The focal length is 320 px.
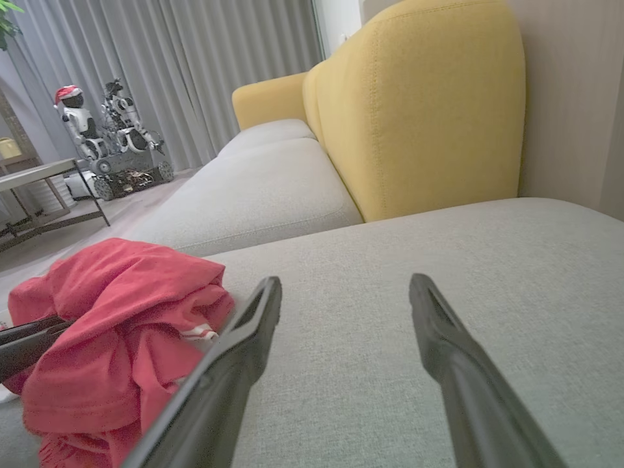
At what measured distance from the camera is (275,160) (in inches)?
45.04

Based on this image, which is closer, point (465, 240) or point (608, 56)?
point (465, 240)

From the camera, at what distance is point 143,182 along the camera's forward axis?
325.2cm

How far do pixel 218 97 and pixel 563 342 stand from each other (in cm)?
389.9

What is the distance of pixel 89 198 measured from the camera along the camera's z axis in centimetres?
341.4

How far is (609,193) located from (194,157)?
12.762ft

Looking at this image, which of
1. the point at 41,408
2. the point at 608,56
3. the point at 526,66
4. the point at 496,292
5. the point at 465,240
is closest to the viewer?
the point at 41,408

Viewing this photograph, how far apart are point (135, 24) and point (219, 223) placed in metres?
3.626

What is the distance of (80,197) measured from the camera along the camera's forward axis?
3422 mm

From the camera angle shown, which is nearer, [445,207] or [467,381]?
[467,381]

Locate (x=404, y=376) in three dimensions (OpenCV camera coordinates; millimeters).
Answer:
(66, 102, 218)

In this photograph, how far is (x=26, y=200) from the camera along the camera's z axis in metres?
2.774

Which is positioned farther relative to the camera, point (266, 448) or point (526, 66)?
point (526, 66)

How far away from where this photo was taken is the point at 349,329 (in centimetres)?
27.2

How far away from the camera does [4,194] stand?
251.9 centimetres

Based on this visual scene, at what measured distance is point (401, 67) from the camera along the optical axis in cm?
52.8

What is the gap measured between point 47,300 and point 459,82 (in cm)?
61.0

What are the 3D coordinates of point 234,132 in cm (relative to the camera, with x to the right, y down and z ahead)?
(-85.5, -111.7, 374.3)

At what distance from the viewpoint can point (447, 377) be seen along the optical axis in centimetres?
7.2

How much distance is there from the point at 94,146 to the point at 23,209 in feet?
3.307

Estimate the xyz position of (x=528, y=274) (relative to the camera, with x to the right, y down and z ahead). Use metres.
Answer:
(0.207, 0.038, 0.285)

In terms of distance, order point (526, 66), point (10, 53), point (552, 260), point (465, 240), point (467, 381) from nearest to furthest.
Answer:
point (467, 381), point (552, 260), point (465, 240), point (526, 66), point (10, 53)

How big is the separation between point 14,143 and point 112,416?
3523 mm
